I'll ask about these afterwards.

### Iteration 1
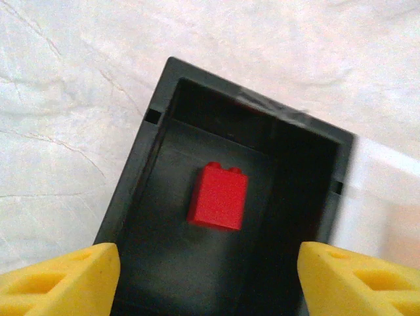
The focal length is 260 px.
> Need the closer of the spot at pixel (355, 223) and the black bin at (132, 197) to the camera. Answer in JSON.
{"result": "black bin at (132, 197)"}
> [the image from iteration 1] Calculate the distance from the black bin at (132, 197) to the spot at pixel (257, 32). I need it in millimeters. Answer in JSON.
{"result_mm": 194}
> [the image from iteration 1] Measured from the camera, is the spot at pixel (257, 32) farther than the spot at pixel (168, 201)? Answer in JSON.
{"result": true}

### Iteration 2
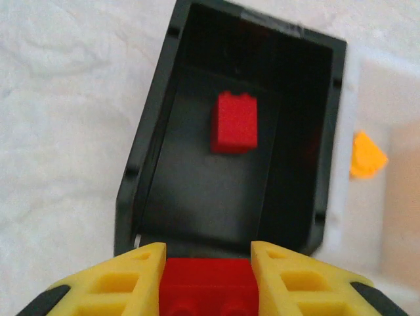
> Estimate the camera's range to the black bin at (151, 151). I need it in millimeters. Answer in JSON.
{"result_mm": 160}
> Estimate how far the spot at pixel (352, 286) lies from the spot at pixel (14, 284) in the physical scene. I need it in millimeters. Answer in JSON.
{"result_mm": 228}
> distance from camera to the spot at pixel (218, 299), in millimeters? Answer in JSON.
{"result_mm": 71}
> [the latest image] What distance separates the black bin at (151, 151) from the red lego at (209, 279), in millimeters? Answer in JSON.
{"result_mm": 101}

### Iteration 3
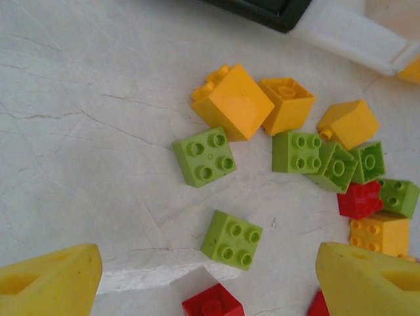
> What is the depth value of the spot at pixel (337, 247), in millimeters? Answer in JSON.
{"result_mm": 82}
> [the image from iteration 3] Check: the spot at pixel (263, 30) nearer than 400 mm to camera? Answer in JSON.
{"result": true}
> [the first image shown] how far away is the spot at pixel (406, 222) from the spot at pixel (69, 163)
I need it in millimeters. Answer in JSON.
{"result_mm": 287}

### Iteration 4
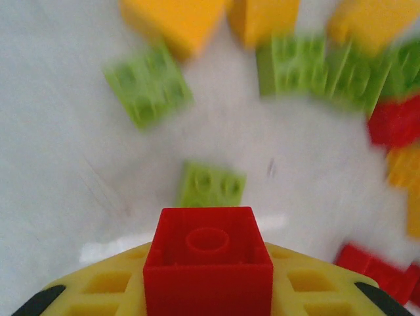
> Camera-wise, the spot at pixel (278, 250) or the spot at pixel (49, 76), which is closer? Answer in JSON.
{"result": "spot at pixel (278, 250)"}
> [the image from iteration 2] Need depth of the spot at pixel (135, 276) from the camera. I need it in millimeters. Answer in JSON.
{"result_mm": 69}
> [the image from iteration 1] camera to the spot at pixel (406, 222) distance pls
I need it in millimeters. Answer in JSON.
{"result_mm": 224}

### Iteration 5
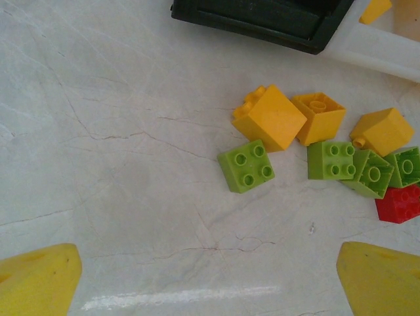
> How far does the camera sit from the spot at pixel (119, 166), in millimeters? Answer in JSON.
{"result_mm": 181}
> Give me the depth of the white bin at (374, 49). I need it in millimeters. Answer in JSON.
{"result_mm": 206}
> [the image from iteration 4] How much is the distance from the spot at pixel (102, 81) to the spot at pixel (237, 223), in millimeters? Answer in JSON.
{"result_mm": 100}
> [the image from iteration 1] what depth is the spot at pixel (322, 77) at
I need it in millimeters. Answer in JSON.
{"result_mm": 246}

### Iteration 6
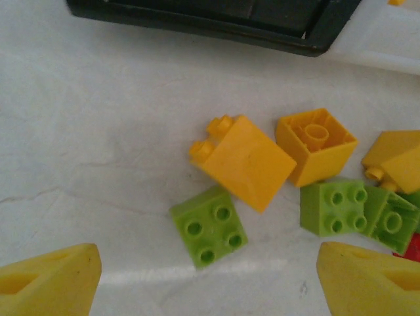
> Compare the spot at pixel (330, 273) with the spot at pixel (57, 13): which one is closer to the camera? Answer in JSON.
{"result": "spot at pixel (330, 273)"}
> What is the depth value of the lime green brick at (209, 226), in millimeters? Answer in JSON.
{"result_mm": 131}
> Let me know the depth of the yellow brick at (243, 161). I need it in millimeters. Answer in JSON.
{"result_mm": 121}
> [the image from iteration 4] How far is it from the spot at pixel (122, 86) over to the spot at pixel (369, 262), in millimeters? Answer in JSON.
{"result_mm": 186}
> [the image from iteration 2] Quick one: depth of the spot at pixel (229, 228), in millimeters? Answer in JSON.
{"result_mm": 221}
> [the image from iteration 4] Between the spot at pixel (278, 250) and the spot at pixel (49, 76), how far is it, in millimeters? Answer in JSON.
{"result_mm": 129}
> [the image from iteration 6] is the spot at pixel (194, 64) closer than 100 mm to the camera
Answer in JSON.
{"result": false}
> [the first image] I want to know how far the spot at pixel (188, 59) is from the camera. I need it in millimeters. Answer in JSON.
{"result_mm": 222}
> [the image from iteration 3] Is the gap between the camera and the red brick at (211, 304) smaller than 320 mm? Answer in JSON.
{"result": true}
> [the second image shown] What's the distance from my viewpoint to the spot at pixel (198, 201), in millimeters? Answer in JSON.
{"result_mm": 220}
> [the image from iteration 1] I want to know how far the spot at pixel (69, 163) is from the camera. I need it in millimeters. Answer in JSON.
{"result_mm": 195}
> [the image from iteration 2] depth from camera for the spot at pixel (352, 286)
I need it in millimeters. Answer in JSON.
{"result_mm": 60}
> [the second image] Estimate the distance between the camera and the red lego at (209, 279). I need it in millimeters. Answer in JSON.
{"result_mm": 73}
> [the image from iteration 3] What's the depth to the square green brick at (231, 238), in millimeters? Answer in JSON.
{"result_mm": 174}
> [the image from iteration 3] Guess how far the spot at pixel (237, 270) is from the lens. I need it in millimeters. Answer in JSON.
{"result_mm": 198}
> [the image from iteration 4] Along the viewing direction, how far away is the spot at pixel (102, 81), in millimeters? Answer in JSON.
{"result_mm": 131}
